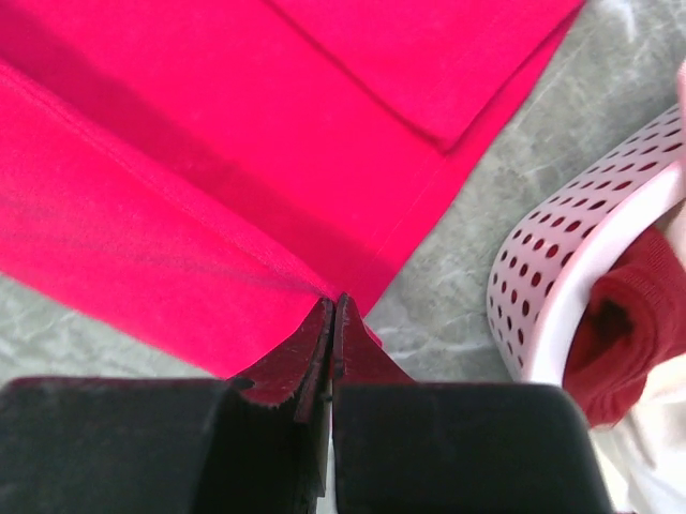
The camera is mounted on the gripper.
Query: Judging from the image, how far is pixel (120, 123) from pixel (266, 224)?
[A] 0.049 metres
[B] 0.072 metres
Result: B
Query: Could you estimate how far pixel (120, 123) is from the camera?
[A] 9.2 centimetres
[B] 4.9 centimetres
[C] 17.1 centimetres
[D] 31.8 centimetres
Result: C
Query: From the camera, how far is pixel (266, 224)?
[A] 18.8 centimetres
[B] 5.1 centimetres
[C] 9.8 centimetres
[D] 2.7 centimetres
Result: A
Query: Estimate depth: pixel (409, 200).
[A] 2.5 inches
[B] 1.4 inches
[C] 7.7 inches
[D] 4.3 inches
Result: C
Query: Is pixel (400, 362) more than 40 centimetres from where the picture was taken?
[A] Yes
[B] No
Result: B
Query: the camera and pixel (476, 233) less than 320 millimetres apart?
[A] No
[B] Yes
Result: B
